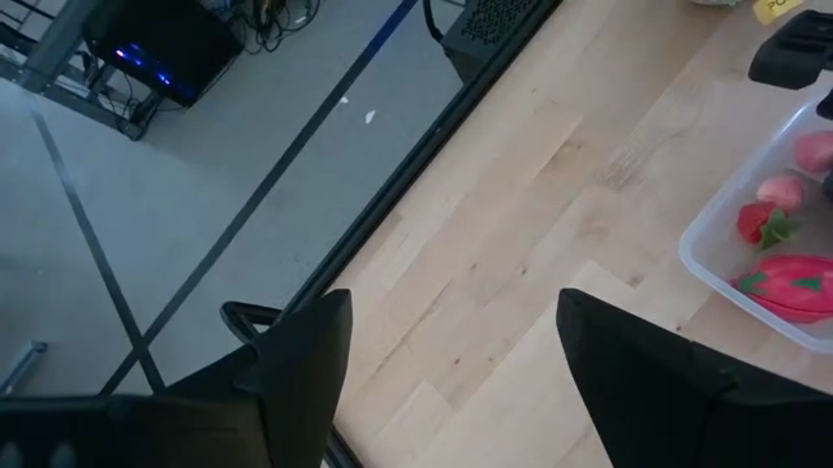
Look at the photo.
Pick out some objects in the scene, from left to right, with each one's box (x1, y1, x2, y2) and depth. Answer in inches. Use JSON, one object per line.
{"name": "clear plastic container", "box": [679, 103, 833, 354], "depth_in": 13.8}
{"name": "red strawberry", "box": [737, 202, 797, 250], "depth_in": 12.5}
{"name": "pink peach", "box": [756, 176, 803, 213], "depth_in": 12.6}

